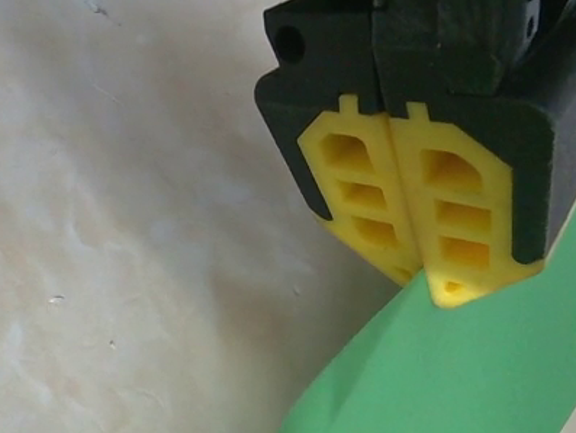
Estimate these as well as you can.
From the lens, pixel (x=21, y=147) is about 5.8 inches away.
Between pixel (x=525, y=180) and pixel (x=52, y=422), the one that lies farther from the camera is pixel (x=52, y=422).
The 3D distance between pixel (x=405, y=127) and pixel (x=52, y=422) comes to 3.8 inches.
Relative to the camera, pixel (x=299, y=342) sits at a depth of 6.4 inches.
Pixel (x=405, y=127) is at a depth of 3.6 inches.
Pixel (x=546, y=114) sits 3.1 inches from the camera.
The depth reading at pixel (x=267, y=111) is 4.2 inches.
